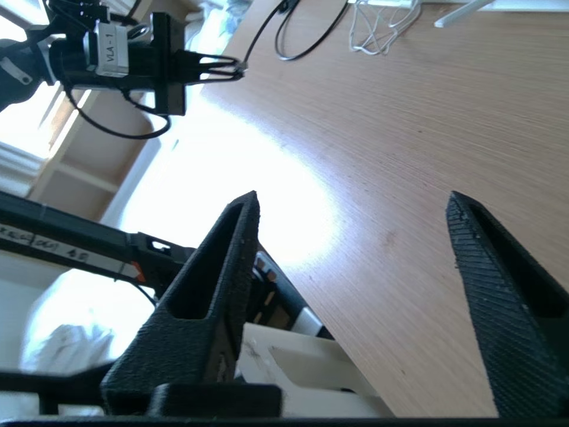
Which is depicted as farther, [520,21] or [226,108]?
[226,108]

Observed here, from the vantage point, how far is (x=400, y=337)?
38.0 cm

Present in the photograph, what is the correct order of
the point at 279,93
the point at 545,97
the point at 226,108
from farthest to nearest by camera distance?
the point at 226,108, the point at 279,93, the point at 545,97

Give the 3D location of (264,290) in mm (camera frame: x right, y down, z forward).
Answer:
(-35, 140, 704)

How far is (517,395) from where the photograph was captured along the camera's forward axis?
7.4cm

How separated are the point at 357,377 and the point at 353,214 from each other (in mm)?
199

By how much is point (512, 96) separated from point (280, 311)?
0.478m

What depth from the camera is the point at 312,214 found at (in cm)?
56.7

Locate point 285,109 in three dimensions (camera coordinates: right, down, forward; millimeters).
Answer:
(2, -202, 753)

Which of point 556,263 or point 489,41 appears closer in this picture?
point 556,263

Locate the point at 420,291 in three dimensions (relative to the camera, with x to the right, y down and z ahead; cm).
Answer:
(13.9, 8.0, 38.2)

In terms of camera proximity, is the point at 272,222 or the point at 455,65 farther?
the point at 272,222

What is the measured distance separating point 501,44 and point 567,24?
6.5 cm

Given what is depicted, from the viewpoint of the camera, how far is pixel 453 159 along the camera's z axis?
16.17 inches

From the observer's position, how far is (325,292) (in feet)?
1.599

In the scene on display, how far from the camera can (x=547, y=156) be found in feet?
1.089

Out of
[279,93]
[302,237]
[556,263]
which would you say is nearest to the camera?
[556,263]

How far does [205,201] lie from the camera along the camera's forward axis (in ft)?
2.933

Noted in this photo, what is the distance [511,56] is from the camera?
39.8 cm

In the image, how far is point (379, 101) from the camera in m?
0.544

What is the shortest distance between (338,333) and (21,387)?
0.294 m

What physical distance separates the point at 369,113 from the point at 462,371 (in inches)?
14.47

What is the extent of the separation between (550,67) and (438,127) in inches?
4.92
